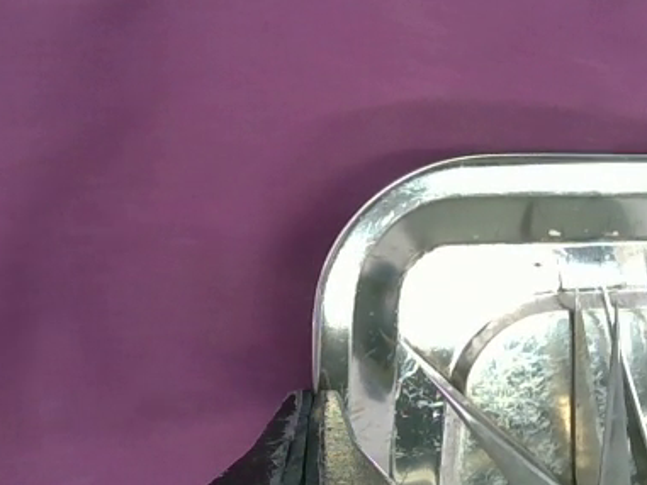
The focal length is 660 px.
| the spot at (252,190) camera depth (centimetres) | 16 |
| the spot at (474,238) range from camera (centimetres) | 16 |
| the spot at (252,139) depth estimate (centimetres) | 15 |
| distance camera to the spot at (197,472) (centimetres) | 17 |
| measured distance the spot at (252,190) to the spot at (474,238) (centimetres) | 5 |
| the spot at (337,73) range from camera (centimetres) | 15 |
